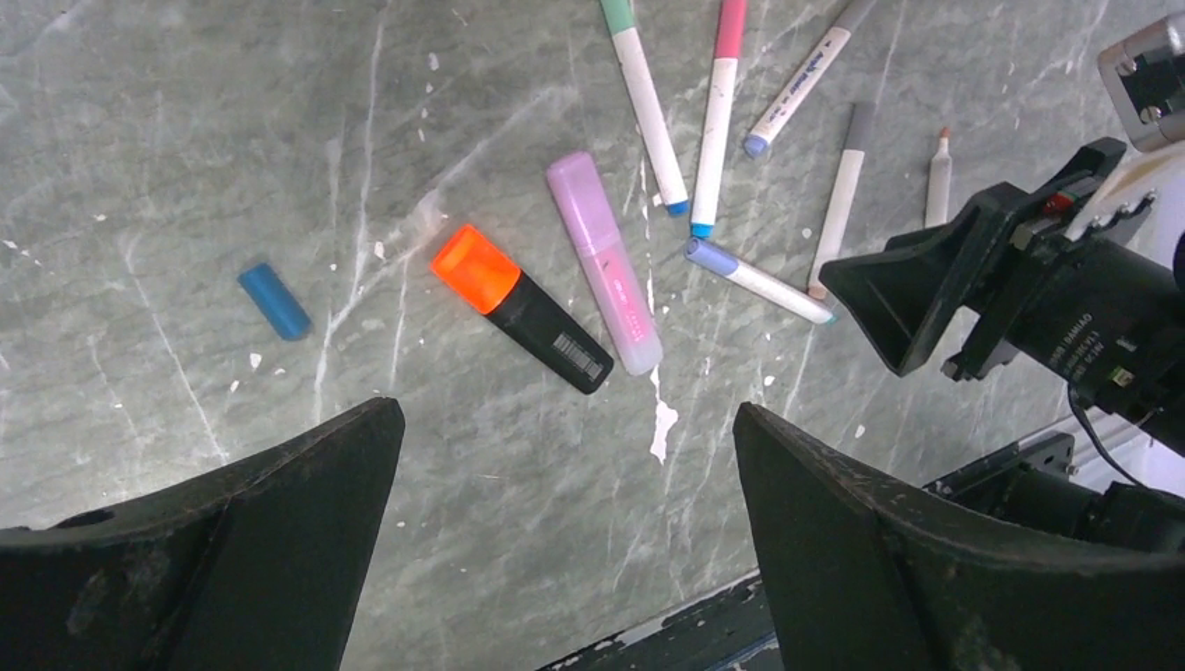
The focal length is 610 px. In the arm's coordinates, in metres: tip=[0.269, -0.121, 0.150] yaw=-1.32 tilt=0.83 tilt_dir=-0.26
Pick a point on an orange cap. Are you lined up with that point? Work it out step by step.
Orange cap: at (475, 269)
Going straight down, the gripper lands at: (427, 323)
Gap right in the image: about 0.018 m
Gap up in the image: about 0.026 m
Image right, in the arm's axes = (cos(yaw), sin(yaw)) = (cos(-1.32), sin(-1.32)) = (0.248, -0.969)
Image up, in the arm's axes = (-sin(yaw), cos(yaw)) = (0.969, 0.248)
Move = gap right * image right + gap up * image up = 0.018 * (0.248, -0.969) + 0.026 * (0.969, 0.248) = (0.030, -0.011) m
Goal = tip + move = (0.269, -0.121) + (0.030, -0.011) = (0.299, -0.132) m
Length of the move = sqrt(0.030^2 + (-0.011)^2) = 0.032 m
Lined up (within 0.02 m)? 0.032 >= 0.02, so no
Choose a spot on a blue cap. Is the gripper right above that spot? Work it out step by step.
Blue cap: at (704, 255)
Going straight down, the gripper lands at: (427, 323)
Gap right in the image: about 0.148 m
Gap up in the image: about 0.030 m
Image right, in the arm's axes = (cos(yaw), sin(yaw)) = (cos(-1.32), sin(-1.32)) = (0.248, -0.969)
Image up, in the arm's axes = (-sin(yaw), cos(yaw)) = (0.969, 0.248)
Move = gap right * image right + gap up * image up = 0.148 * (0.248, -0.969) + 0.030 * (0.969, 0.248) = (0.066, -0.136) m
Goal = tip + move = (0.269, -0.121) + (0.066, -0.136) = (0.335, -0.257) m
Length of the move = sqrt(0.066^2 + (-0.136)^2) = 0.151 m
Lined up (within 0.02 m)? 0.151 >= 0.02, so no
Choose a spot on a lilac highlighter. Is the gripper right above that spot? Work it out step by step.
Lilac highlighter: at (573, 178)
Going straight down, the gripper lands at: (427, 323)
Gap right in the image: about 0.063 m
Gap up in the image: about 0.066 m
Image right, in the arm's axes = (cos(yaw), sin(yaw)) = (cos(-1.32), sin(-1.32)) = (0.248, -0.969)
Image up, in the arm's axes = (-sin(yaw), cos(yaw)) = (0.969, 0.248)
Move = gap right * image right + gap up * image up = 0.063 * (0.248, -0.969) + 0.066 * (0.969, 0.248) = (0.080, -0.045) m
Goal = tip + move = (0.269, -0.121) + (0.080, -0.045) = (0.349, -0.166) m
Length of the move = sqrt(0.080^2 + (-0.045)^2) = 0.092 m
Lined up (within 0.02 m)? 0.092 >= 0.02, so no
